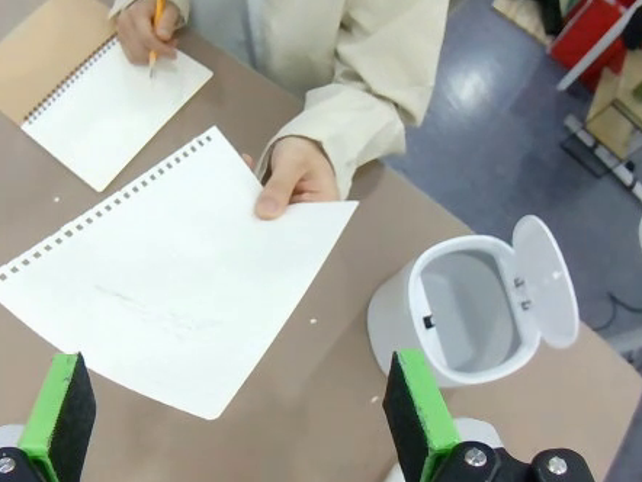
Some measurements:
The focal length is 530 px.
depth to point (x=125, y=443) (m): 0.486
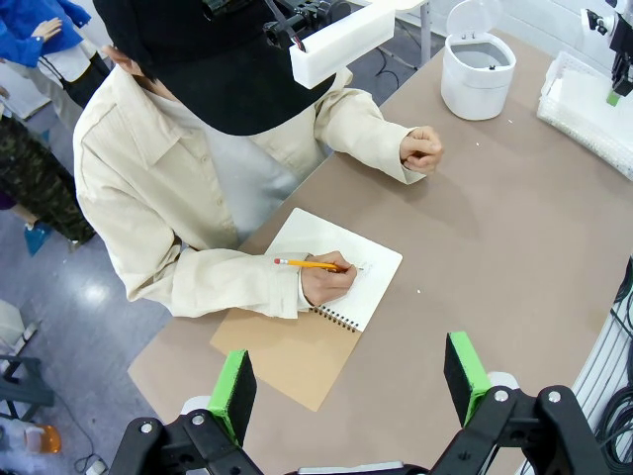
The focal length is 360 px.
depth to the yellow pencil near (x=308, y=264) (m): 0.508
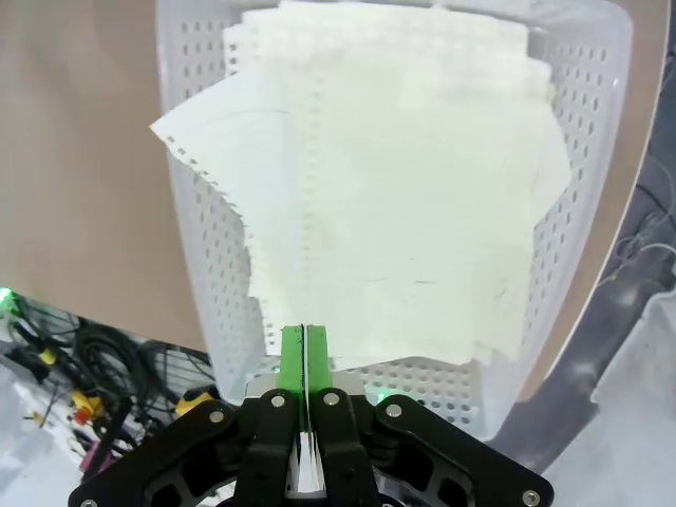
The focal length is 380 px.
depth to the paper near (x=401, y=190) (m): 0.224
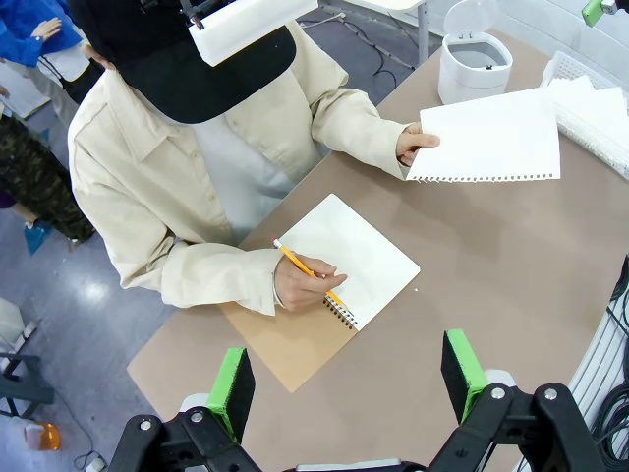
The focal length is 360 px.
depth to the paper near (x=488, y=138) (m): 0.423
